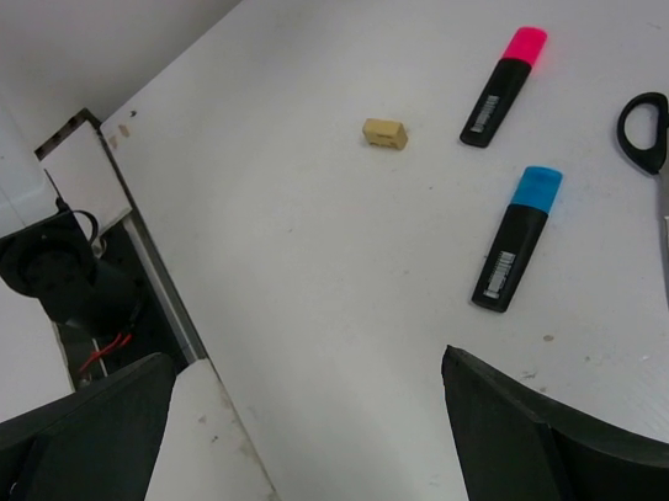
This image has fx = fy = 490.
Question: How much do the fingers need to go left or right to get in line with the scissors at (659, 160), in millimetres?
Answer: 222 millimetres to the right.

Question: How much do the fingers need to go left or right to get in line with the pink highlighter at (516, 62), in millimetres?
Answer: 155 millimetres to the right.

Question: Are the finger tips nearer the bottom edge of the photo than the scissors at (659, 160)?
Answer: Yes.

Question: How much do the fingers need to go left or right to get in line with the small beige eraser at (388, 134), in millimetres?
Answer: 59 millimetres to the right.

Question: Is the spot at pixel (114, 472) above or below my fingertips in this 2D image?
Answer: Below.

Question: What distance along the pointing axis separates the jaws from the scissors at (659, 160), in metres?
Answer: 0.185 metres.

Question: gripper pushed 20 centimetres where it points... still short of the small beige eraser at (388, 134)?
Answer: Yes.

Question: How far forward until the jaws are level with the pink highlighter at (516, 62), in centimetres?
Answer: 29.5 centimetres.

